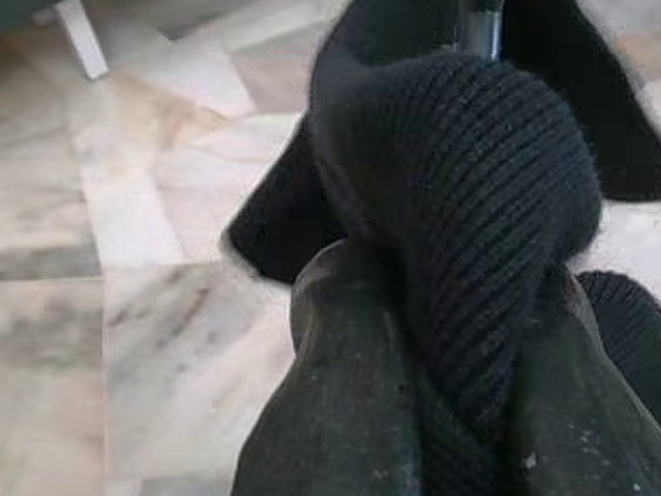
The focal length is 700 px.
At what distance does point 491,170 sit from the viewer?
0.199 feet

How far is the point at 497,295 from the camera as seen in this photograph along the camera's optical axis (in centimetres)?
5.9

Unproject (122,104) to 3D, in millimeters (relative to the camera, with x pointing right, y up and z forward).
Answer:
(-358, 247, 1222)

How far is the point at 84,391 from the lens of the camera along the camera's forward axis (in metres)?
0.89

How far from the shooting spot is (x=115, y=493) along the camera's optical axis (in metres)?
0.81

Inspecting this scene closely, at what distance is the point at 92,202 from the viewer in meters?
1.09

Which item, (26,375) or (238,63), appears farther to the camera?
(238,63)

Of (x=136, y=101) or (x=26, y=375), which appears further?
(x=136, y=101)

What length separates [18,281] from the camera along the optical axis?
100.8cm

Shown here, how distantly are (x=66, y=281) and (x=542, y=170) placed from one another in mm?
1019

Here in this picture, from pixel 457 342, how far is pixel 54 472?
2.892ft

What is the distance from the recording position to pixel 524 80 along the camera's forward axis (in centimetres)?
6.3

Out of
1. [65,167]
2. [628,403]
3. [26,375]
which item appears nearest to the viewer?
[628,403]

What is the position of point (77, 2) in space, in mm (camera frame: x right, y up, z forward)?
(-412, 402, 1158)

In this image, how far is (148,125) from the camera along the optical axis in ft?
3.89

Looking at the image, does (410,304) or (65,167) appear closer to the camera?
(410,304)

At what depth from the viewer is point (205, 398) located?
34.37 inches

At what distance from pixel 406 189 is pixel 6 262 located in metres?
1.08

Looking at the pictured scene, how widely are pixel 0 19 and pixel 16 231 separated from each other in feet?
1.00

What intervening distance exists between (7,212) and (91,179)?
0.431 ft

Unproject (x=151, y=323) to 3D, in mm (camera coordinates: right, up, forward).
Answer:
(-239, -102, 948)

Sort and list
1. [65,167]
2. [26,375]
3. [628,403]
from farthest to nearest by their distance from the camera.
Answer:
[65,167] → [26,375] → [628,403]
